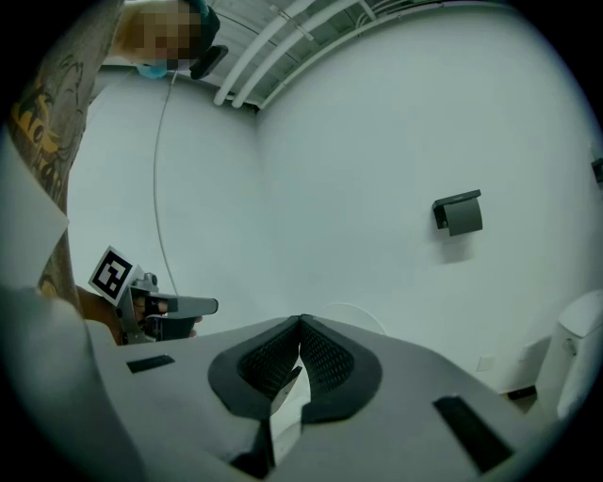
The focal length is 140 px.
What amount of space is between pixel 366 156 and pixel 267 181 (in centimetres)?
81.8

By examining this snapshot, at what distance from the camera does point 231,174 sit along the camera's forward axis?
1.081 m

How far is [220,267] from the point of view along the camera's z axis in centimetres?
89.5

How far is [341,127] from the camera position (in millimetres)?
662

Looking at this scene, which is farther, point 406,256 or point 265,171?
point 265,171

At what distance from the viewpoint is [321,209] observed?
79.7 cm

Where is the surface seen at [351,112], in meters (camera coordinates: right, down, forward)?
(0.279, -0.713, 0.606)

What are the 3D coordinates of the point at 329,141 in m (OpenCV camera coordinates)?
(0.162, -0.579, 0.723)

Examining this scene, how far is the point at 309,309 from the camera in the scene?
90.5cm

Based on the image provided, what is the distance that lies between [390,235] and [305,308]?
27.83 inches

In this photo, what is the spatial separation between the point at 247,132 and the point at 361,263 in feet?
5.410

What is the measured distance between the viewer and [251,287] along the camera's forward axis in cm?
100.5

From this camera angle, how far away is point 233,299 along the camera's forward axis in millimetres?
898

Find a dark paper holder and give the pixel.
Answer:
(459, 213)

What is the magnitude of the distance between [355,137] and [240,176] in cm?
96.5

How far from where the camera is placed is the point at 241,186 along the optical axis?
112.7cm

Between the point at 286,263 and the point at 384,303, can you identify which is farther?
the point at 286,263

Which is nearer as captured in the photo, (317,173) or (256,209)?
(317,173)
